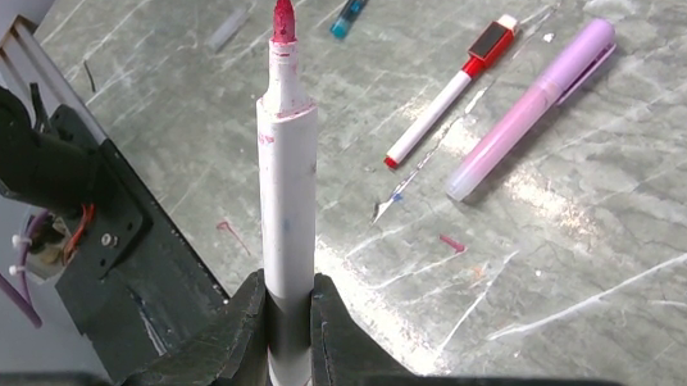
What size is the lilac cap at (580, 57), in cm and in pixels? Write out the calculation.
True size ≈ 3.9 cm
Edges: (555, 83), (612, 26)
Size in pixels = √((612 − 555)² + (83 − 26)²) = 81 px
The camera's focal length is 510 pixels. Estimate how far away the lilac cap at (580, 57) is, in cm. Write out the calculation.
Distance from the camera = focal length × true size ÷ size in pixels = 510 × 3.9 ÷ 81 = 24.6 cm
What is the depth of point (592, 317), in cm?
24.5
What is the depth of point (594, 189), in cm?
25.8
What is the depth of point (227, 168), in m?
0.388
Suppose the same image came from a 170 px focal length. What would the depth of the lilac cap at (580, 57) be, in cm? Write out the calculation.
Distance from the camera = focal length × true size ÷ size in pixels = 170 × 3.9 ÷ 81 = 8.2 cm
